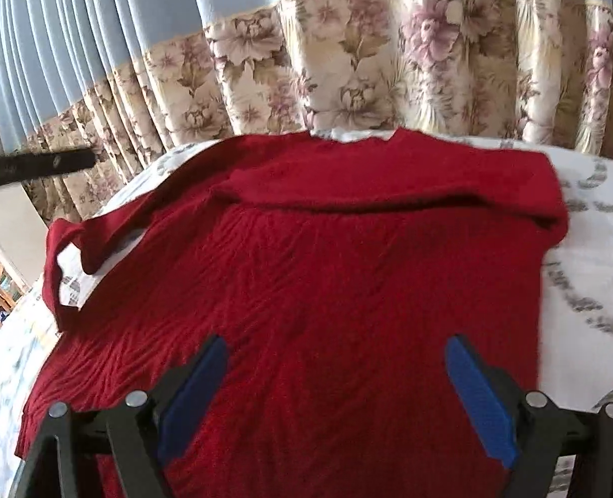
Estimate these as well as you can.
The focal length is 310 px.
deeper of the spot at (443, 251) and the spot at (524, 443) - The spot at (443, 251)
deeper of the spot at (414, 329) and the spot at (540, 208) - The spot at (540, 208)
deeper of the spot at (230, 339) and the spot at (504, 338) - The spot at (230, 339)
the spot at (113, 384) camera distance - 185 mm
